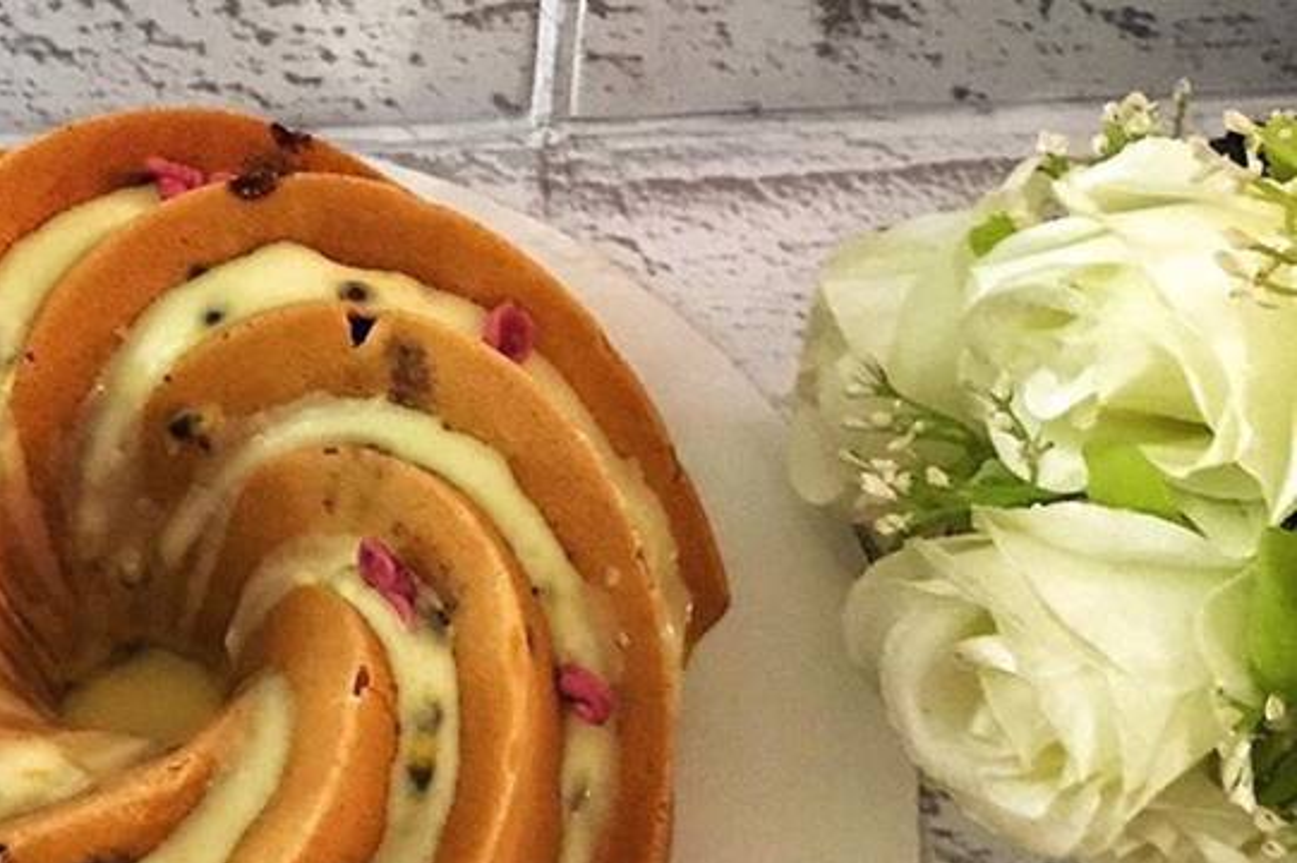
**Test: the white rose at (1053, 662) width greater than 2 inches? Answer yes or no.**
yes

